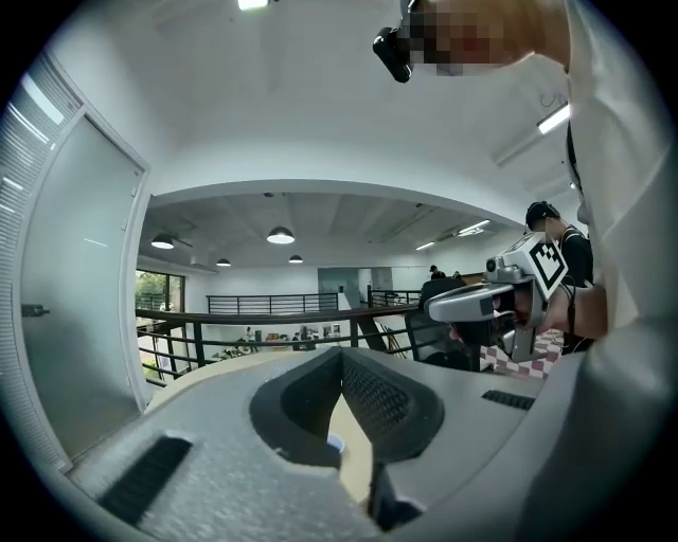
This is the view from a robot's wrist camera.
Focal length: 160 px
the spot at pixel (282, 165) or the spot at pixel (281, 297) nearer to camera the spot at pixel (282, 165)
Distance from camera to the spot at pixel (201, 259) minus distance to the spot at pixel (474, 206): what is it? about 2.03 metres
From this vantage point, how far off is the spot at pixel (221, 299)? about 6.34 metres
